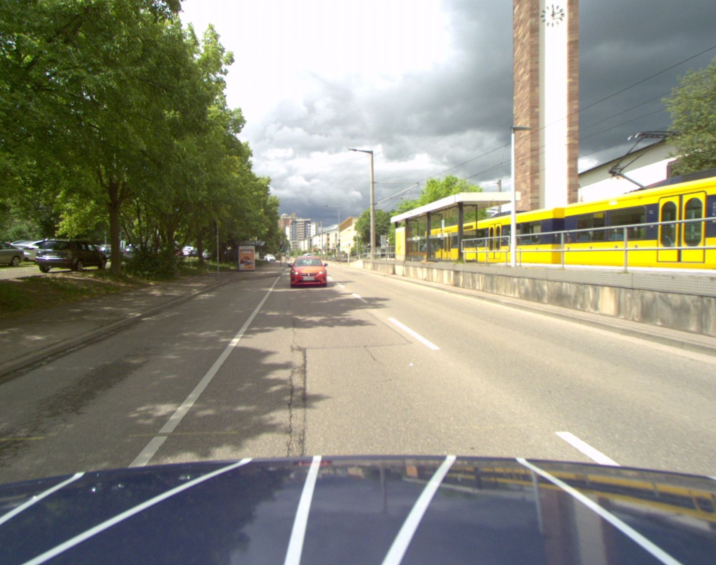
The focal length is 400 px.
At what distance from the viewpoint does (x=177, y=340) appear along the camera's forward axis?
7.87 meters

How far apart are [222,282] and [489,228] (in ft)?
53.5

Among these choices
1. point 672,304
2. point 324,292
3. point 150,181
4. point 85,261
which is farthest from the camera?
point 85,261

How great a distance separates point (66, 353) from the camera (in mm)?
6637

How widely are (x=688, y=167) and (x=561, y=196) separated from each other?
2029cm

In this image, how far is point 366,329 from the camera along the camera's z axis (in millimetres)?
8557

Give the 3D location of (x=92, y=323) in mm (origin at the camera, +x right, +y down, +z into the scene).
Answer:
(-6517, 1000, 9087)

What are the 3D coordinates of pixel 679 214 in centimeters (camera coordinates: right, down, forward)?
(949, -209, 1284)

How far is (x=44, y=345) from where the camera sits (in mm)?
6843

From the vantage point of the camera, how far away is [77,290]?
46.2 ft

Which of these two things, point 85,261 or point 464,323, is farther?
point 85,261

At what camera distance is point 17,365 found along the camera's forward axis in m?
5.70

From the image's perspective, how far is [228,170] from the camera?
21.1 metres

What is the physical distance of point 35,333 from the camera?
309 inches

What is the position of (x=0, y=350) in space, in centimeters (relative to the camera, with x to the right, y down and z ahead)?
(-629, 120, 640)

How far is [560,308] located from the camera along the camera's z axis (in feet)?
31.6

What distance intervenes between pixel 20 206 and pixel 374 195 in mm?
26091

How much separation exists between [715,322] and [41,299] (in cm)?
1598

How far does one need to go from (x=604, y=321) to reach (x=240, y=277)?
72.3 feet

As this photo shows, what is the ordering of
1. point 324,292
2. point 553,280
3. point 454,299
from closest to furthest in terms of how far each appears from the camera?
1. point 553,280
2. point 454,299
3. point 324,292

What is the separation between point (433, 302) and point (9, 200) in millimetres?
10839

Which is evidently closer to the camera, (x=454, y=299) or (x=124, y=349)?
(x=124, y=349)

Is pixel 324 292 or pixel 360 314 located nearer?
pixel 360 314
